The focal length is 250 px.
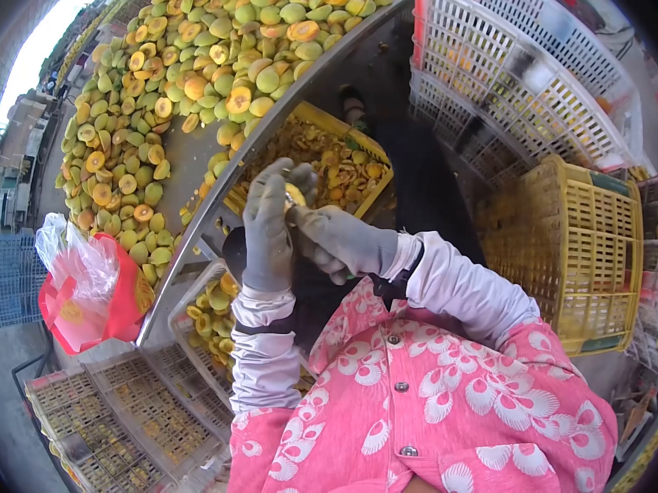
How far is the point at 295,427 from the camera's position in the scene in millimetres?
228

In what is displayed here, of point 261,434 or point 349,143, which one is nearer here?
point 261,434

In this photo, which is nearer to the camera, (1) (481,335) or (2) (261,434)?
(2) (261,434)

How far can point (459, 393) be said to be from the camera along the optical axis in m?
0.18

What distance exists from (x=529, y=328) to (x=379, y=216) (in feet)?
2.08

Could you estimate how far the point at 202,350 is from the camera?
2.315ft

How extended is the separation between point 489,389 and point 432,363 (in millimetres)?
80

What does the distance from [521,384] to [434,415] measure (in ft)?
0.30

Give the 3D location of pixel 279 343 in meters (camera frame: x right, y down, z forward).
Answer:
(-0.064, 0.127, 0.309)

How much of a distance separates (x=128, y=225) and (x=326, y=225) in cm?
56.9

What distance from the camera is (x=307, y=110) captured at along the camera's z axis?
0.64 meters

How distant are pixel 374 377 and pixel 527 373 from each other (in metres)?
0.18

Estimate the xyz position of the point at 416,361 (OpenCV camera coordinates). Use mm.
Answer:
(100, 129, 254)

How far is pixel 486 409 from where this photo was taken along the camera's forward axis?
14.9 centimetres

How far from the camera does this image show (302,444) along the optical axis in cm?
20.8

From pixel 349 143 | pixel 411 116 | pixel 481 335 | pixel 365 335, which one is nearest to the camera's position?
pixel 481 335

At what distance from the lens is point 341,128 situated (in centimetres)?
57.4

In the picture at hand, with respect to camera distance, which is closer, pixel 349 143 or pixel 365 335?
pixel 365 335

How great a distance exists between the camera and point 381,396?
0.766 ft

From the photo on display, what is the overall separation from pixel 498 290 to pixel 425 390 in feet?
0.48

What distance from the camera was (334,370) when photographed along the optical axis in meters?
0.32

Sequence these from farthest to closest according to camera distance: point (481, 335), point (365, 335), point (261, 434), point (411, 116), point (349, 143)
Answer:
1. point (411, 116)
2. point (349, 143)
3. point (365, 335)
4. point (481, 335)
5. point (261, 434)

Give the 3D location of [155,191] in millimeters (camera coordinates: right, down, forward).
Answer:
(-436, -145, 519)
